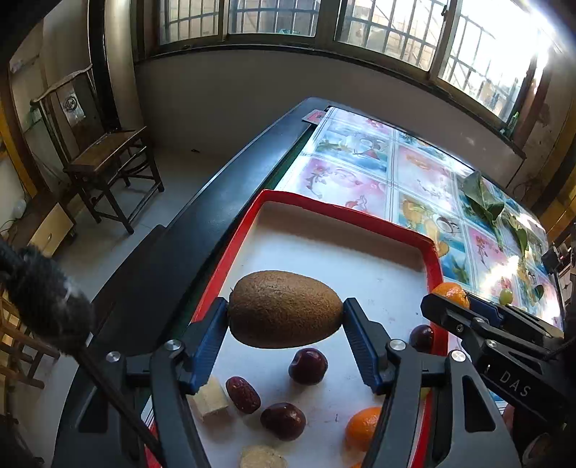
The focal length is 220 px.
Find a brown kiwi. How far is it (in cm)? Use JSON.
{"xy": [274, 309], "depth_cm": 9.4}
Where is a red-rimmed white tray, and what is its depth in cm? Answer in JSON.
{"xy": [369, 259], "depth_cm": 21.7}
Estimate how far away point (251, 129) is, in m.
1.27
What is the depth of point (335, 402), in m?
0.14
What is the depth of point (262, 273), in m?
0.11
